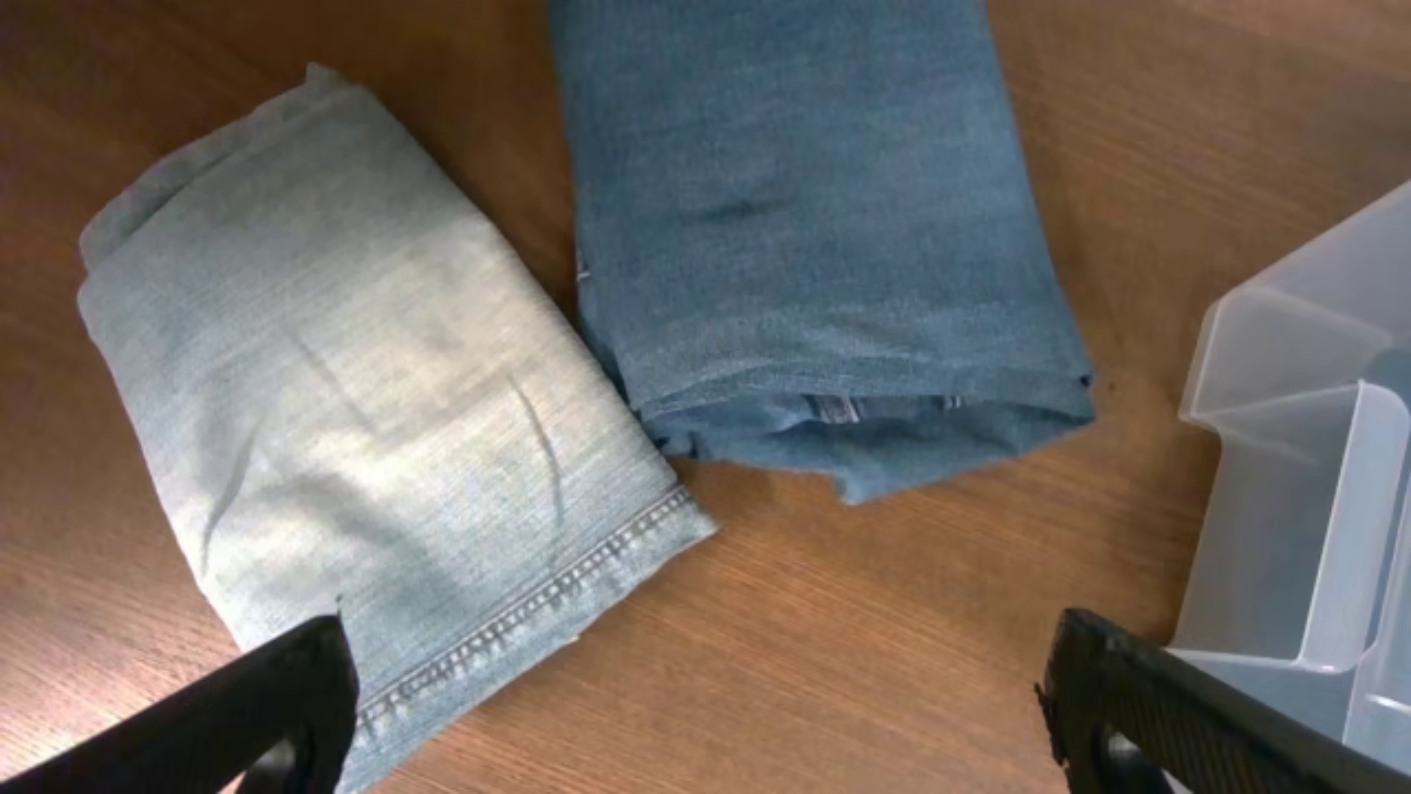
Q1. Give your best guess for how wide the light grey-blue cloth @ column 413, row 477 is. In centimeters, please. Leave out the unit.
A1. 15.8

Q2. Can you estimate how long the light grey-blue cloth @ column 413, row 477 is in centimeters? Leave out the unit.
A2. 24.3

